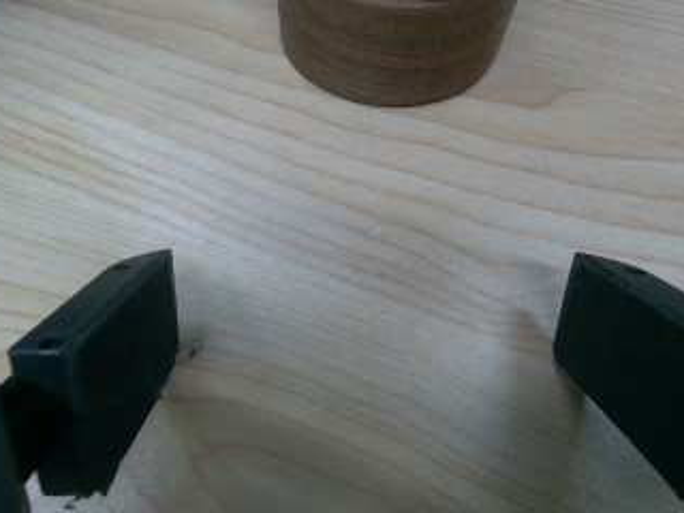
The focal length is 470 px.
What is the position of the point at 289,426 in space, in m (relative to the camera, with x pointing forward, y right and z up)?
(0.093, -0.011, -0.034)

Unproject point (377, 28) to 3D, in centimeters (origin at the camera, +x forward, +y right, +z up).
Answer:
(11.2, 0.8, 5.5)

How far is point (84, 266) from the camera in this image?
108mm

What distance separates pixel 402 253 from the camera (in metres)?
0.113

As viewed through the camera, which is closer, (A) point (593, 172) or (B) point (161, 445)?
(B) point (161, 445)

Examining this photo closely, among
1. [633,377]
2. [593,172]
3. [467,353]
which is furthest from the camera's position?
[593,172]

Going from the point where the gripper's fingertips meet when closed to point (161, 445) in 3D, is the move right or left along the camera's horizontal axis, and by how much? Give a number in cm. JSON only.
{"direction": "left", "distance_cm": 3.9}

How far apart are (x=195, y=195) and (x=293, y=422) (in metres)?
0.062

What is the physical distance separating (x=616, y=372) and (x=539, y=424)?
2.4 cm

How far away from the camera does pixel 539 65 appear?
0.144m

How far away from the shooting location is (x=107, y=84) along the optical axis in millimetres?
136

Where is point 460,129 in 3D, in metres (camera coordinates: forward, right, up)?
(0.131, 0.033, 0.036)

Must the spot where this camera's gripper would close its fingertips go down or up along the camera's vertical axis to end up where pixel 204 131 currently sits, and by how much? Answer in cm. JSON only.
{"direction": "up", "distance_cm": 4.1}

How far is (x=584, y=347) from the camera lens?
0.277 feet

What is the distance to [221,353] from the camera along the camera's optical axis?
100mm

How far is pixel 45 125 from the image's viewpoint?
0.128m

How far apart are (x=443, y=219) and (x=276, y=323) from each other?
1.92 inches

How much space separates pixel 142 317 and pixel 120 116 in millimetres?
82

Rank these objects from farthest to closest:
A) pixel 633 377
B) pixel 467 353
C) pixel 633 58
pixel 633 58, pixel 467 353, pixel 633 377

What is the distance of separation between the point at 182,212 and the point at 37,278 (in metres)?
0.037

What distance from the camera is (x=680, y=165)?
12.8cm

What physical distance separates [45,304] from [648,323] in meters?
0.118

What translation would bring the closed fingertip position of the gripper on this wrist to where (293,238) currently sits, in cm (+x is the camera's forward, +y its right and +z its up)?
(0.1, -1.5, 1.1)

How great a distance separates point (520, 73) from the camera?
0.142 metres

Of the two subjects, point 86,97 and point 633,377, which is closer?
point 633,377

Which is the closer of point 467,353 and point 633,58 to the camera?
point 467,353

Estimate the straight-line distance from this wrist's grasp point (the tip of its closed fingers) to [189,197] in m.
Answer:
0.048
